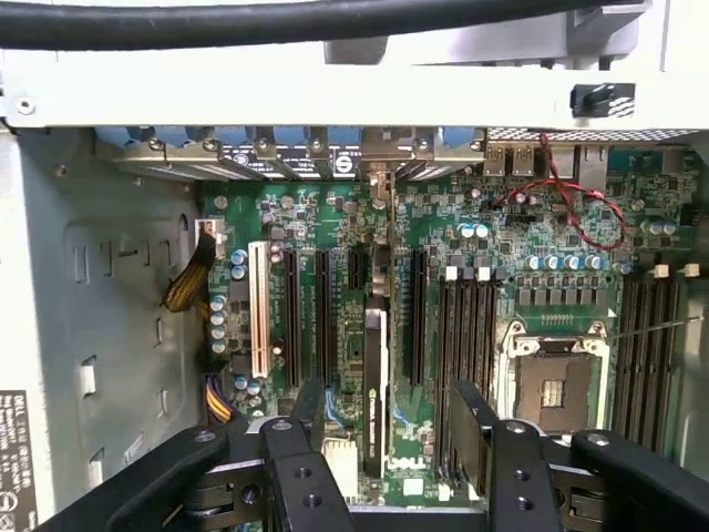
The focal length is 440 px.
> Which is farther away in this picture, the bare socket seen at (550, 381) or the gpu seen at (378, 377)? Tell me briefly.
the bare socket
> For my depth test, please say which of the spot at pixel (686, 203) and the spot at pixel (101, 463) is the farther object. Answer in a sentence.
I think the spot at pixel (686, 203).
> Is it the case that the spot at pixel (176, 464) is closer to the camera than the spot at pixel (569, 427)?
Yes.
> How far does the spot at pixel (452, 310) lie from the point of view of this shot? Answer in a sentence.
The camera is 28.6 cm from the spot at pixel (452, 310).
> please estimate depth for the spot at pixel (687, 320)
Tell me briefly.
Close to 29.3 cm.
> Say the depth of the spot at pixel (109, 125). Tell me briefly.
About 12.3 cm.
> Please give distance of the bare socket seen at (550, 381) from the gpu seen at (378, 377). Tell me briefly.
About 14.9 cm apart.
